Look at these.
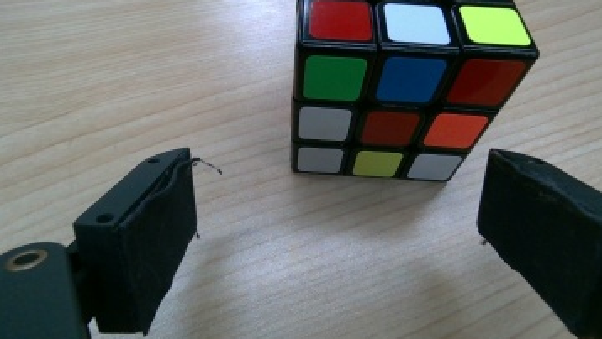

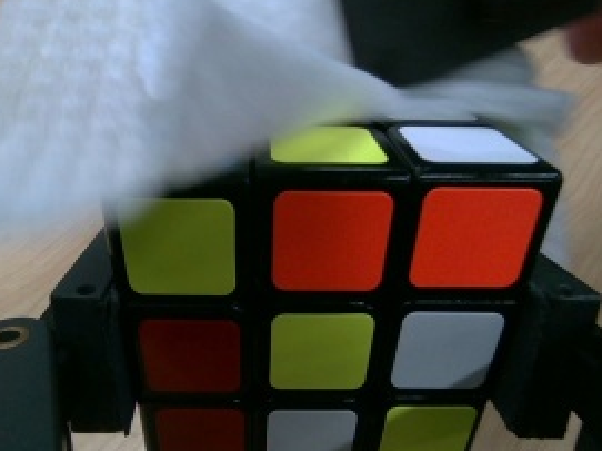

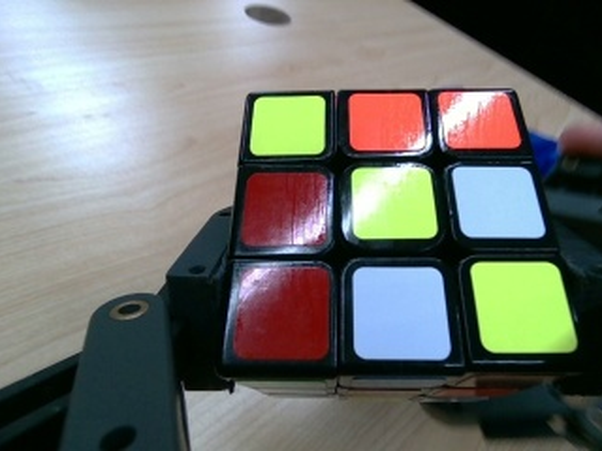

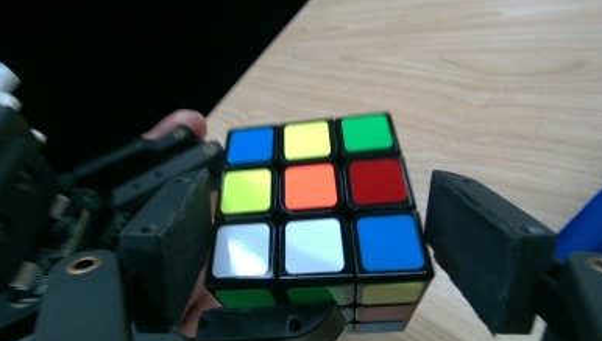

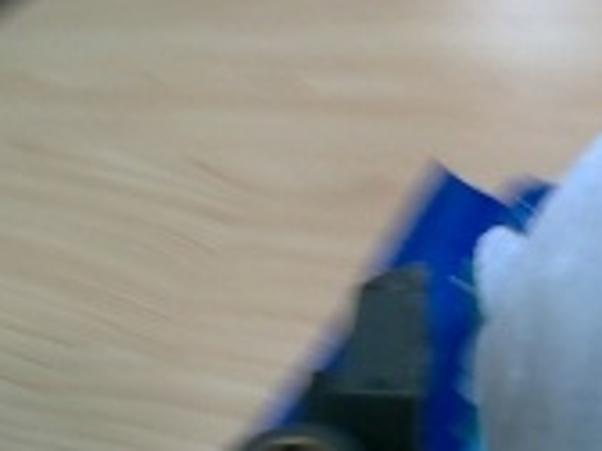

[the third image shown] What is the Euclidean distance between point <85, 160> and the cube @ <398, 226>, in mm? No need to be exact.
Roughly 223 mm.
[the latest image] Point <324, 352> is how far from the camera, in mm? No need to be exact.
Roughly 233 mm from the viewpoint.
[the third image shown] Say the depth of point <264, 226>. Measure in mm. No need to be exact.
Estimated at 78 mm.
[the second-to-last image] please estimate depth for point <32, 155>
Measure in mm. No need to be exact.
It's 107 mm away.
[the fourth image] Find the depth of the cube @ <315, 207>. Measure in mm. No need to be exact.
Maybe 102 mm.
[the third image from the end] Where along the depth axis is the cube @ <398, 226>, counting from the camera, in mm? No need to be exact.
About 75 mm from the camera.
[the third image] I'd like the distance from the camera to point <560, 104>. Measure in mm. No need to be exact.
The camera is 436 mm from point <560, 104>.
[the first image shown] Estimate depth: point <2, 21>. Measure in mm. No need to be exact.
171 mm, roughly.
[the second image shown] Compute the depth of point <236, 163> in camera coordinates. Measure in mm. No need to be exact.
Estimated at 69 mm.
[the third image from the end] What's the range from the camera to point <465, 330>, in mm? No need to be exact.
About 66 mm from the camera.
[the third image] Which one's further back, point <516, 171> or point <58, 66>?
The farther one is point <58, 66>.
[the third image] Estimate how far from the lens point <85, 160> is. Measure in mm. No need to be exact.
Around 243 mm.
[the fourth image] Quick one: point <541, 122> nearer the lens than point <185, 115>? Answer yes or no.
no
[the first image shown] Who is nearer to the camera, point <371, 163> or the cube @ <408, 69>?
The cube @ <408, 69>, I think.
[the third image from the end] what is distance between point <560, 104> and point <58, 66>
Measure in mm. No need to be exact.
Roughly 482 mm in a straight line.
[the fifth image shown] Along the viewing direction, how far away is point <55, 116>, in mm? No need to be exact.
425 mm, roughly.
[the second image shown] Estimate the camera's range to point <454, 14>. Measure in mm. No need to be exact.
The camera is 82 mm from point <454, 14>.
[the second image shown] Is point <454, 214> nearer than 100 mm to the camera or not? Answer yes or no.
yes
